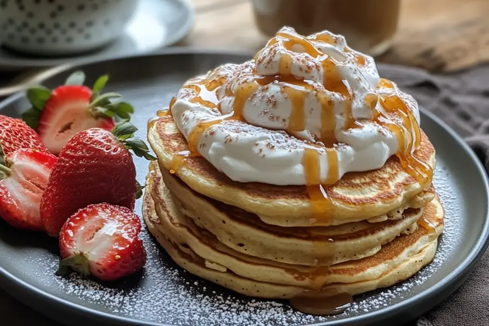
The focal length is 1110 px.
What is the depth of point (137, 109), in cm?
53.7
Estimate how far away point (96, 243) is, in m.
0.411
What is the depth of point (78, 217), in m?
0.420
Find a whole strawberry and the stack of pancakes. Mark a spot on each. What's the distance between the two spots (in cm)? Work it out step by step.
Whole strawberry: pixel (92, 173), depth ≈ 43.3 cm
Stack of pancakes: pixel (290, 224), depth ≈ 40.7 cm
Gap across the image ≈ 7.7 cm
Depth gap = 43.3 − 40.7 = 2.6 cm
Distance = √(gap across the image² + depth gap²) = √(7.7² + 2.6²) = 8.1 cm
